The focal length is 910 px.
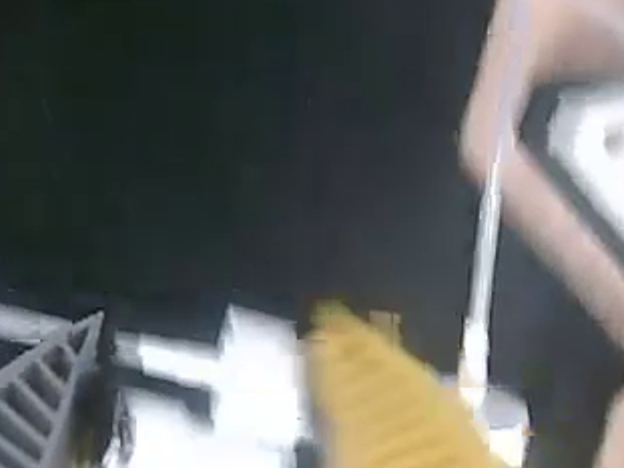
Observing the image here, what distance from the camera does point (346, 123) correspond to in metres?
0.198

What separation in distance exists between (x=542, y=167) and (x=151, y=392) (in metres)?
0.099

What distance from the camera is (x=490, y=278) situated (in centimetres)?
20.2

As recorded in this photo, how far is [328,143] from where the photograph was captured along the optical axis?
19.9 cm

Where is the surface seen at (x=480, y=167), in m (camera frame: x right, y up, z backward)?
(0.035, 0.014, -0.199)

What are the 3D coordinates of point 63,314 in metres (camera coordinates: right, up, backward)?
(-0.056, -0.018, -0.202)

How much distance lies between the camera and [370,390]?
0.116 meters

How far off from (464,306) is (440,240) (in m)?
0.015

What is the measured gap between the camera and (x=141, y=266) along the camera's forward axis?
0.668 ft

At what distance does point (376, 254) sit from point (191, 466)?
6.4 centimetres

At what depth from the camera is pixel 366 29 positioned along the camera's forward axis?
196 millimetres

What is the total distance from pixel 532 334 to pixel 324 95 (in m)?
0.068

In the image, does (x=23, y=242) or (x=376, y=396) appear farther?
(x=23, y=242)

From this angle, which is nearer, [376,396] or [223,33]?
[376,396]

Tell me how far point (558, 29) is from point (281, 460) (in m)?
0.111

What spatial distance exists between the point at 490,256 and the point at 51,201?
0.097 meters

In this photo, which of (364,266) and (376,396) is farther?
(364,266)

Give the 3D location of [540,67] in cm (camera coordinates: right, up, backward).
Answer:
(4.7, 3.5, -19.7)

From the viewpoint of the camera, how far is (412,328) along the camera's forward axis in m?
0.204

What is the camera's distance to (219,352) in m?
0.205

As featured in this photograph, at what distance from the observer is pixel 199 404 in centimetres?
20.7
